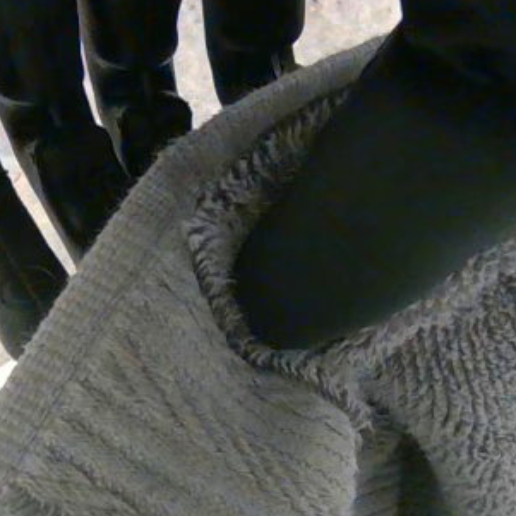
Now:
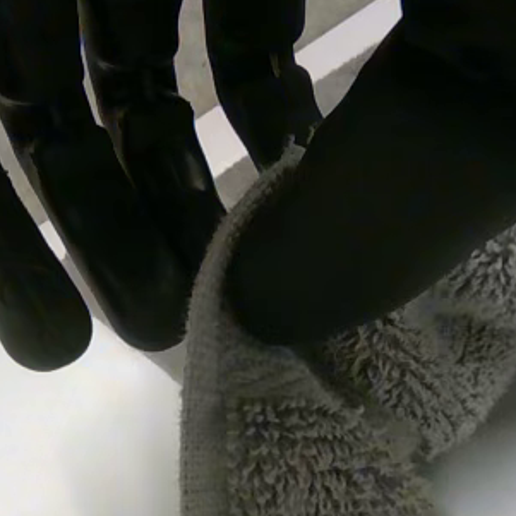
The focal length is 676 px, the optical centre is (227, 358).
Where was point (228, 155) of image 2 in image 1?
hidden
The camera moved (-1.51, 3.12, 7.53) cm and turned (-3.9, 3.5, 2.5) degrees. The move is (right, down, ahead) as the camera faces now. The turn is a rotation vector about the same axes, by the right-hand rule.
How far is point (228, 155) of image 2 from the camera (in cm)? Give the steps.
Match in image 1: hidden, so can't triangulate
Depth ≈ 53.5 cm
